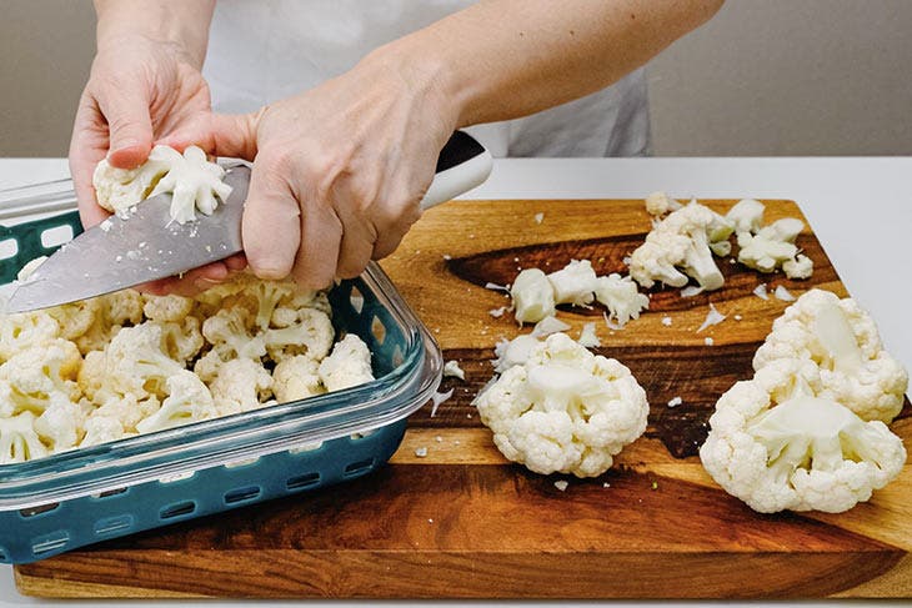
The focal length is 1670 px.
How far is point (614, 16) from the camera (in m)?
1.036
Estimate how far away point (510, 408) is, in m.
0.958
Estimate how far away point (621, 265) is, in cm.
114.2
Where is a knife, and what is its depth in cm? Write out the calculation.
Pixel: (194, 240)
Edge pixels: (6, 304), (490, 154)
Size in the image = sqrt((490 - 6)**2 + (304 - 154)**2) = 507 px
Actual size ~ 28.0 cm
Depth = focal length * actual size / size in the image = 1670 * 28.0 / 507 = 92.2 cm
